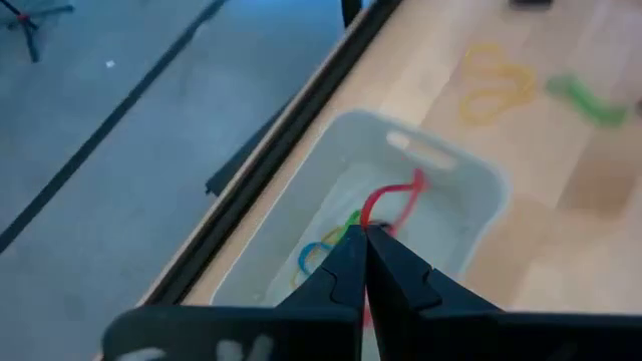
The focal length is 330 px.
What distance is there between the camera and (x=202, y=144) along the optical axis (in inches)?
50.58

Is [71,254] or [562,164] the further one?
[71,254]

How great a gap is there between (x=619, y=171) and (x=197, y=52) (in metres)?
1.569

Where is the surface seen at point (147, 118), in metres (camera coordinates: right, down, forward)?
(-0.751, -0.280, 1.377)

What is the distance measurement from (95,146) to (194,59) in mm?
565

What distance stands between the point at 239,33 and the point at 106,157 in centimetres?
78.6

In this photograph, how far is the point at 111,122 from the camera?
55.33 inches

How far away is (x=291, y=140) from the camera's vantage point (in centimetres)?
33.2

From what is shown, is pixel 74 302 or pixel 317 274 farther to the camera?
pixel 74 302

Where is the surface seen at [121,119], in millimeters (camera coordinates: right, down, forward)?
(-877, -280, 1398)

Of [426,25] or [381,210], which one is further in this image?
[426,25]

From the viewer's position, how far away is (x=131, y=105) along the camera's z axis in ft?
4.673

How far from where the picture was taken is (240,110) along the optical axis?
1318 mm

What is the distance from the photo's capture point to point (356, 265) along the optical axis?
0.075 meters

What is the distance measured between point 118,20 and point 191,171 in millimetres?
1028

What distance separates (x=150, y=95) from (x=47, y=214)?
2.061 ft

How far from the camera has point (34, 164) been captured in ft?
4.544

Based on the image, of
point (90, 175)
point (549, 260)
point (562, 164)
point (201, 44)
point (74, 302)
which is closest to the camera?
point (549, 260)

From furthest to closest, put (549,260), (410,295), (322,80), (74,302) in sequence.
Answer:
(74,302)
(322,80)
(549,260)
(410,295)

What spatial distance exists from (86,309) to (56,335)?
124 millimetres

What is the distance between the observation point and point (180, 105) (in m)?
1.375

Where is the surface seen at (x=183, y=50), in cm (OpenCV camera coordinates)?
(-65.1, -61.9, 149.1)

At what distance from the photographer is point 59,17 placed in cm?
171.1
